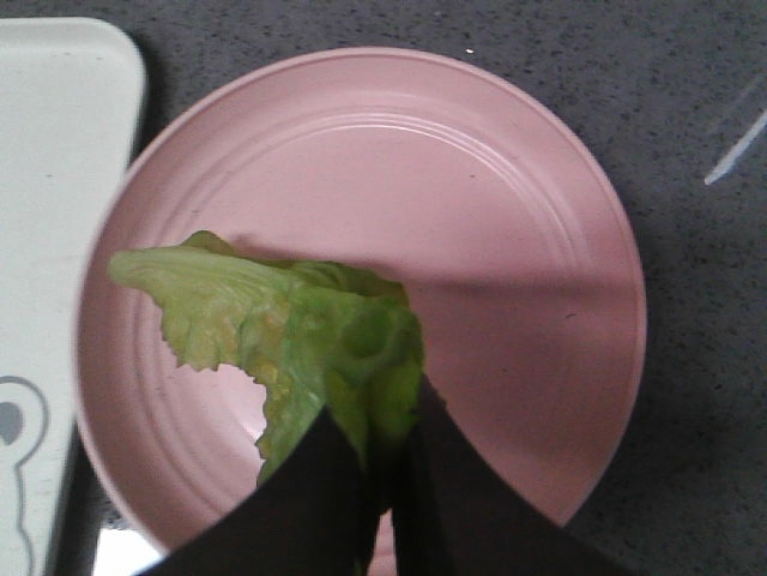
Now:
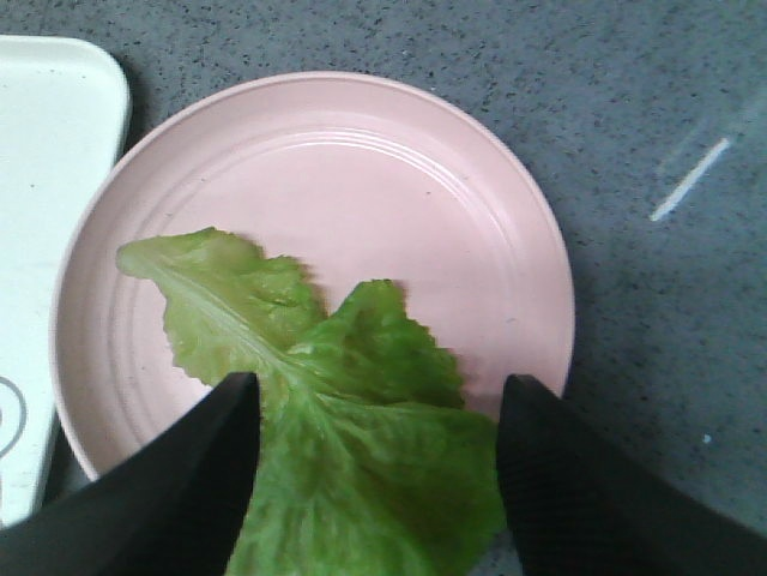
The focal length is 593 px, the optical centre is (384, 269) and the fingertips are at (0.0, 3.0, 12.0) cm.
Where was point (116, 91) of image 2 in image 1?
[133, 72]
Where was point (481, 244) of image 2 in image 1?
[533, 230]
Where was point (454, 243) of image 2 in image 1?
[501, 229]
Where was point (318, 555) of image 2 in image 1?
out of view
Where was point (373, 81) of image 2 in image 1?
[406, 54]
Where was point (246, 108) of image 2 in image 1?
[271, 92]
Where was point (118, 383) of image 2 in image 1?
[145, 395]
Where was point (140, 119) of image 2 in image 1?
[158, 100]
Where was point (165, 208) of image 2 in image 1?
[191, 204]
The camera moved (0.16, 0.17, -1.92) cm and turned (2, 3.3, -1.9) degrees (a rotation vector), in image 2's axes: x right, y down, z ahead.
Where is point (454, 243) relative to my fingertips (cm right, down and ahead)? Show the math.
Same point in image 1: (501, 229)
Lens distortion: small, but the point shifts too little to triangulate reliably
Depth ≈ 25.5 cm
Right of the camera = (x - centre x) * depth / focal length = (454 - 384) * 25.5 / 593 = 3.0 cm
Down from the camera = (y - centre y) * depth / focal length = (243 - 269) * 25.5 / 593 = -1.1 cm
From the fingertips = (right, down, depth) - fingertips = (3.0, -1.1, 25.5) - (0.0, 3.0, 12.0) = (3.0, -4.1, 13.5) cm
Is that point where the fingertips would close? no
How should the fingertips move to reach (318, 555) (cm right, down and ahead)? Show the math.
Same point in image 1: out of view, so can't triangulate
Depth ≈ 20.4 cm
Right of the camera = (x - centre x) * depth / focal length = (318 - 384) * 20.4 / 593 = -2.3 cm
Down from the camera = (y - centre y) * depth / focal length = (555 - 269) * 20.4 / 593 = 9.8 cm
From the fingertips = (right, down, depth) - fingertips = (-2.3, 9.8, 20.4) - (0.0, 3.0, 12.0) = (-2.3, 6.8, 8.4) cm
Is that point where the fingertips would close? no
